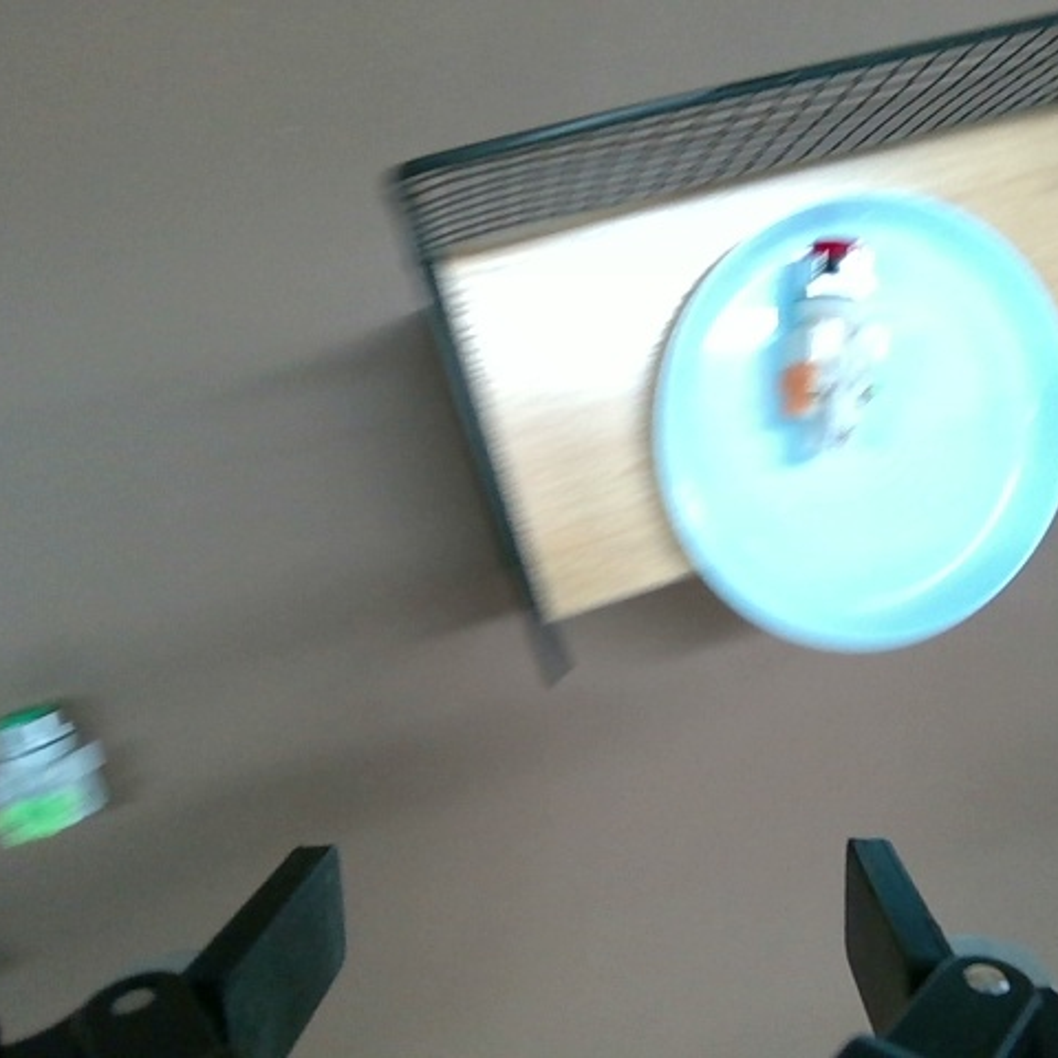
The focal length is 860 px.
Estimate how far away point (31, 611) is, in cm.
45.3
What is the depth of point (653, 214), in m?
0.345
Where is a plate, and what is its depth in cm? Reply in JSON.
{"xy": [944, 499], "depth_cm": 38.1}
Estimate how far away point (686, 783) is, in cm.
54.6
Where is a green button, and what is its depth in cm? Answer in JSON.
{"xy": [36, 776], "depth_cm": 43.8}
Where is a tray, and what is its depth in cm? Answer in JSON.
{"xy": [569, 373], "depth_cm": 34.4}
